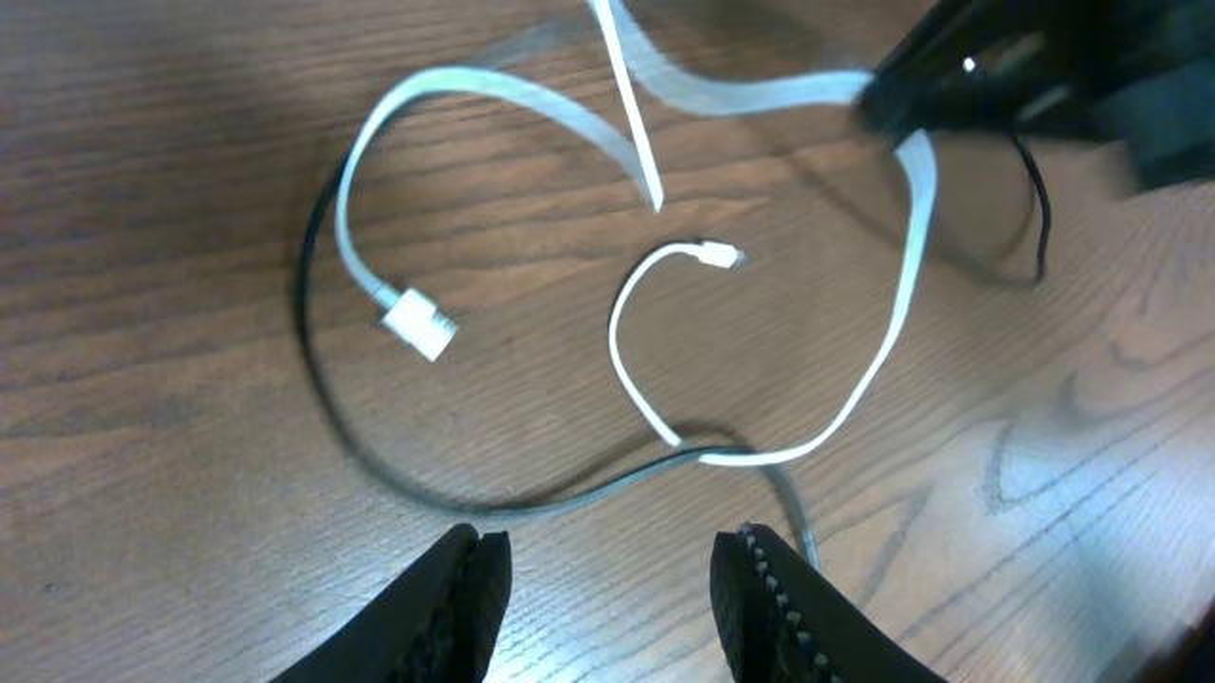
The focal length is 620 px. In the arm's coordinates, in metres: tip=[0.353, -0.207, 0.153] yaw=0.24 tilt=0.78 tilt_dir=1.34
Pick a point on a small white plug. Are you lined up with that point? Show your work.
Small white plug: at (414, 319)
Where the gripper would land if lowered vertically: (439, 509)
Gap right in the picture ≈ -0.015 m
Gap up in the picture ≈ 0.074 m
Picture right, in the arm's axes = (cos(yaw), sin(yaw)) = (cos(0.24), sin(0.24)) = (0.971, 0.238)
Picture up, in the arm's axes = (-sin(yaw), cos(yaw)) = (-0.238, 0.971)
Move = gap right · picture right + gap up · picture up = -0.015 · (0.971, 0.238) + 0.074 · (-0.238, 0.971) = (-0.032, 0.068) m
New position = tip + move = (0.353, -0.207) + (-0.032, 0.068) = (0.321, -0.139) m
Length of the move = √((-0.032)² + 0.068²) = 0.075 m
Lined up (within 0.02 m)? 0.075 ≥ 0.02, so no
